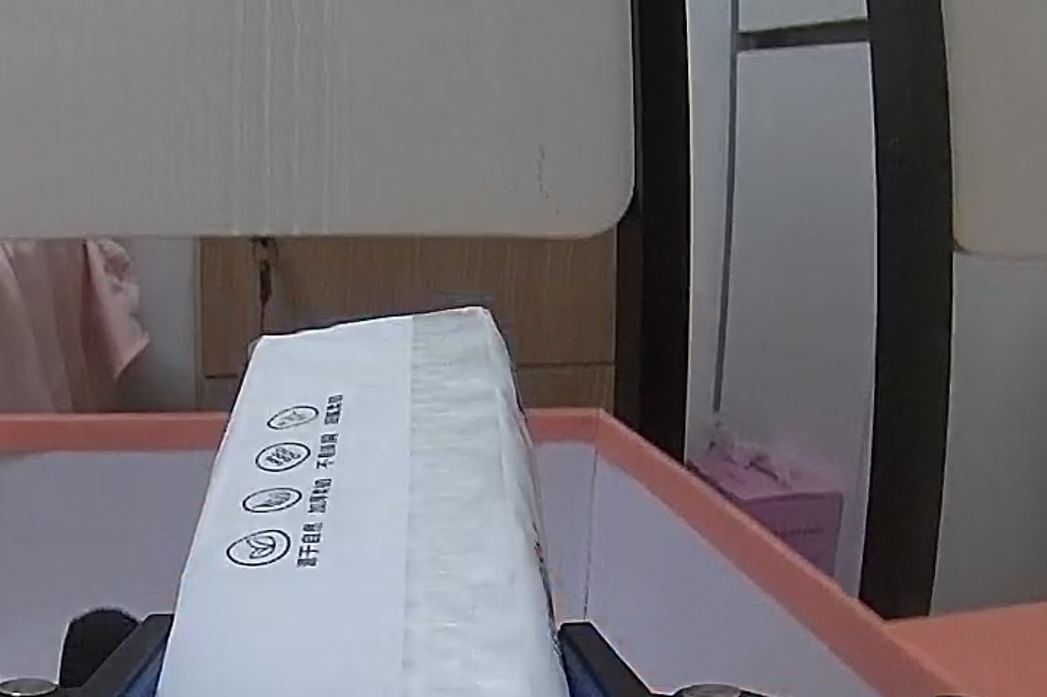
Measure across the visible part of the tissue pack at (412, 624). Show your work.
Actual span ≈ 4.7 cm
Edges: (169, 633), (556, 619)
Span in pixels = sqrt((556 - 169)^2 + (633 - 619)^2) = 387 px
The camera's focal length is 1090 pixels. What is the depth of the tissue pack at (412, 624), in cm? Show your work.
Depth = focal length * actual span / span in pixels = 1090 * 4.7 / 387 = 13.2 cm
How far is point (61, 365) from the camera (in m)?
0.854
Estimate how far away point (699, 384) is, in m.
1.424
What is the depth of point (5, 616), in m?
0.403
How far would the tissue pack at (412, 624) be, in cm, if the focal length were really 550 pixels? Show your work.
Depth = focal length * actual span / span in pixels = 550 * 4.7 / 387 = 6.7 cm
